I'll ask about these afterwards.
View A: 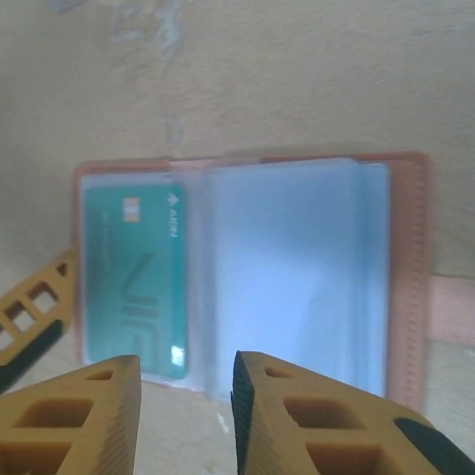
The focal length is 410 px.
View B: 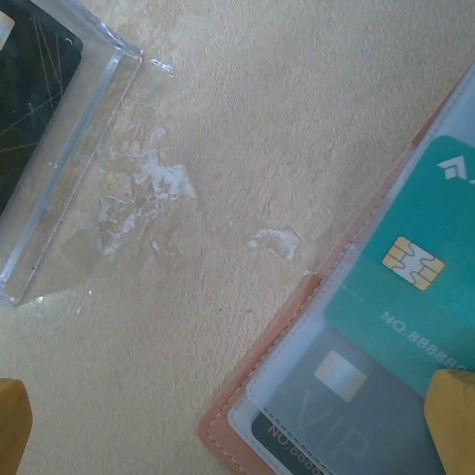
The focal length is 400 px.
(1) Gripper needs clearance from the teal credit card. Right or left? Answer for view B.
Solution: left
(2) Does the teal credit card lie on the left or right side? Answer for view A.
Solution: left
